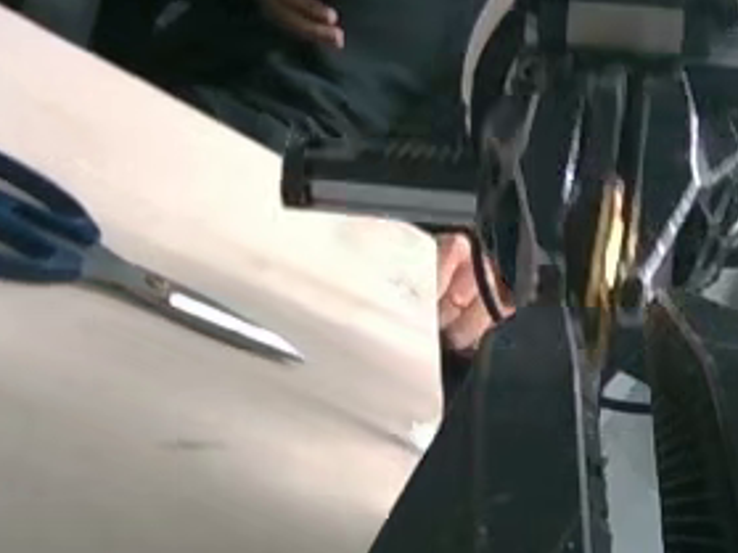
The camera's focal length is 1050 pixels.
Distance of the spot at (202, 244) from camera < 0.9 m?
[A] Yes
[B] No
A
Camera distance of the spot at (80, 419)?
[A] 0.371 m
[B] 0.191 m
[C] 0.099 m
A
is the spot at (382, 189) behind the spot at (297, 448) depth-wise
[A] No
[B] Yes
A
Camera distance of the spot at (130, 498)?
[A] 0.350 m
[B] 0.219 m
A
